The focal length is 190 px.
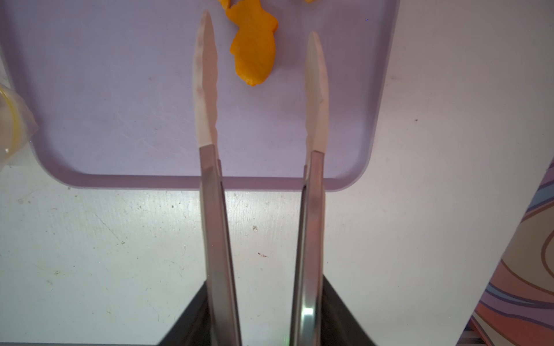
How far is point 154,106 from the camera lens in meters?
0.178

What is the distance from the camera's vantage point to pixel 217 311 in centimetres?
6.4

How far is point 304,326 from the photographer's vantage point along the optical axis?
0.066 meters

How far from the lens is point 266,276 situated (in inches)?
9.68

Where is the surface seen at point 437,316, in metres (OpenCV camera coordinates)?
(0.249, 0.198, 0.286)

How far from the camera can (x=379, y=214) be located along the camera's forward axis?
0.227 metres

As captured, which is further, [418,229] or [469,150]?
[418,229]

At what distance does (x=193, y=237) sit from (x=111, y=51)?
7.17 inches

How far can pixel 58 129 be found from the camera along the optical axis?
7.09 inches

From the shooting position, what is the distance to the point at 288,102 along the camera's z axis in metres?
0.183

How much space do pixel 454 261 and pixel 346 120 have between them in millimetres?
240

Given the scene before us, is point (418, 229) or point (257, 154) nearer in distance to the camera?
point (257, 154)

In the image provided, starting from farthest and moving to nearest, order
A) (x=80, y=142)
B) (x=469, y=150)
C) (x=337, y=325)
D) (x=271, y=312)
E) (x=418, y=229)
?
1. (x=271, y=312)
2. (x=418, y=229)
3. (x=469, y=150)
4. (x=80, y=142)
5. (x=337, y=325)

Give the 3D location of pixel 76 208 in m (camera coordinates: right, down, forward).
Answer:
(-0.205, 0.035, 0.206)

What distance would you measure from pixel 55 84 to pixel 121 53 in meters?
0.066

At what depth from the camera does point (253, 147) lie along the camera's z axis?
0.194m

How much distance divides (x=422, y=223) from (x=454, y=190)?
0.049 metres

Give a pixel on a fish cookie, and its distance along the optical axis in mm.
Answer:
(254,57), 150 mm
